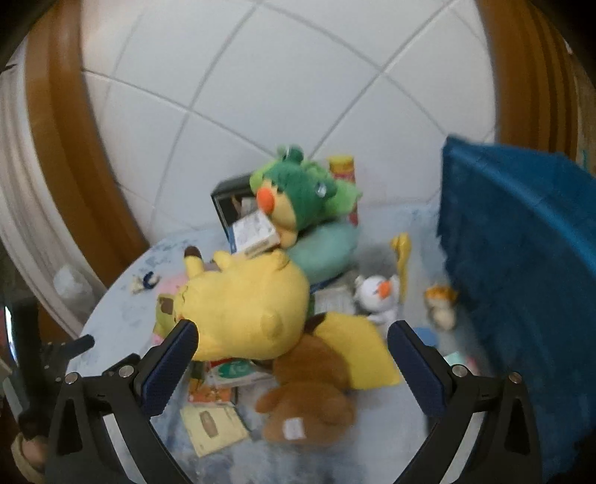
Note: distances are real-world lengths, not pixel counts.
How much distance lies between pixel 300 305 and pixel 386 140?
1.906 feet

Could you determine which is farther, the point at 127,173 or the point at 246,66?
the point at 127,173

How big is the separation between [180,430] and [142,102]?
927mm

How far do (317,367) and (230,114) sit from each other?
68.0 cm

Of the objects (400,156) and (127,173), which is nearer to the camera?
(400,156)

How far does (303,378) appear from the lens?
244 mm

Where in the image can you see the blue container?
(521,261)

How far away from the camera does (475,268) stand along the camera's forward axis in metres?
0.24

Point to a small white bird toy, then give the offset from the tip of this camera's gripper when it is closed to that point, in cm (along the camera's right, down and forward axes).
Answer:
[376, 298], offset (10.7, 2.3, 15.8)

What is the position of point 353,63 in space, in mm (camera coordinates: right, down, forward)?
(164, -525, 456)

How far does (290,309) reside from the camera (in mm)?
249

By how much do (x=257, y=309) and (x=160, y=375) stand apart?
16.5 cm

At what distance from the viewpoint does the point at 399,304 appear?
402 millimetres

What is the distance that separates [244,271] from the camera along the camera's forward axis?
26.5 cm

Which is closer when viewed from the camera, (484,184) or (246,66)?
(484,184)

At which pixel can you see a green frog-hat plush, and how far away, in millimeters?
[301,194], 333 millimeters

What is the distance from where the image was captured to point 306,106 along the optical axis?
555mm

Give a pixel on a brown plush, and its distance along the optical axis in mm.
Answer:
[309, 395], 218 mm

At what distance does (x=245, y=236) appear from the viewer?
1.085 ft

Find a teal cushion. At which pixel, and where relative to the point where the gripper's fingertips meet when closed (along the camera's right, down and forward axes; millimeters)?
(324, 253), offset (51, -36, 269)

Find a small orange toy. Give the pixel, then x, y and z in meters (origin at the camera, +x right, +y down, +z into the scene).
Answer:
(441,302), at (0.263, 0.087, 0.344)

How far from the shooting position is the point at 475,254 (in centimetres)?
23.7

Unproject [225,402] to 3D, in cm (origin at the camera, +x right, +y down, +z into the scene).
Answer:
(-10.7, 23.1, 29.0)
